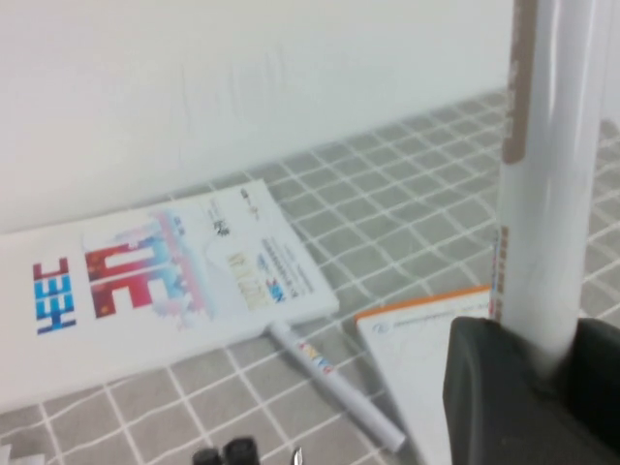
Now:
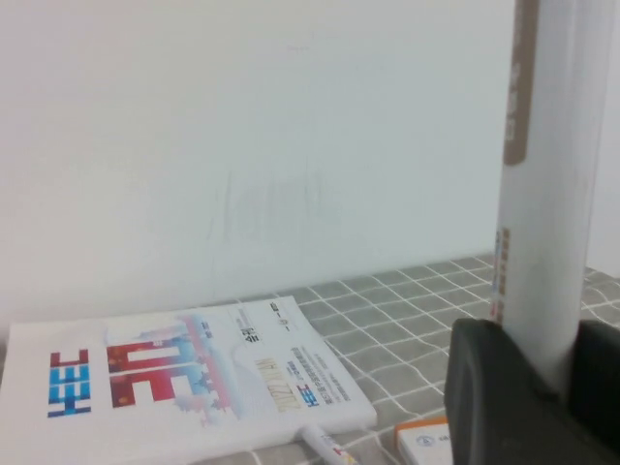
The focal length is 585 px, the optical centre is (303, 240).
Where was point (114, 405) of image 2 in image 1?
[97, 315]
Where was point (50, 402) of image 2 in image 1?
[38, 318]
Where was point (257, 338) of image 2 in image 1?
[227, 231]
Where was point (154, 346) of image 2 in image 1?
[130, 248]
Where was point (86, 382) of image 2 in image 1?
[69, 293]
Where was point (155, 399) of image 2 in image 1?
[134, 306]
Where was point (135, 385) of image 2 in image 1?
[114, 292]
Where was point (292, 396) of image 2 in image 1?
[260, 293]
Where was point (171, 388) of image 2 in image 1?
[149, 294]
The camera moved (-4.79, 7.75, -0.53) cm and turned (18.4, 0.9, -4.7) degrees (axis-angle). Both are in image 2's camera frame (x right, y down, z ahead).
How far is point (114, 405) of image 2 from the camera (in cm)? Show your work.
In image 1: (97, 315)
Lens distortion: small
Without the rotation = (97, 315) rotated by (-18.4, -0.9, 4.7) degrees = (52, 502)
Shift in y = 502 − 405 = 97 px
Pixels from centre = 502 − 240 = 262 px
Depth = (focal length × move down − pixels from centre × move ahead) ÷ shift = (585 × 7.75 − 262 × (-0.53)) ÷ 97 = (4533.75 − (-138.86)) ÷ 97 = 4672.61 ÷ 97 = 48.2 cm
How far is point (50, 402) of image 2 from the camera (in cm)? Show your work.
In image 1: (38, 318)
Lens distortion: small
Without the rotation = (38, 318) rotated by (-18.4, -0.9, 4.7) degrees = (-14, 500)
Shift in y = 500 − 402 = 98 px
Pixels from centre = 500 − 240 = 260 px
Depth = (focal length × move down − pixels from centre × move ahead) ÷ shift = (585 × 7.75 − 260 × (-0.53)) ÷ 98 = (4533.75 − (-137.8)) ÷ 98 = 4671.55 ÷ 98 = 47.7 cm
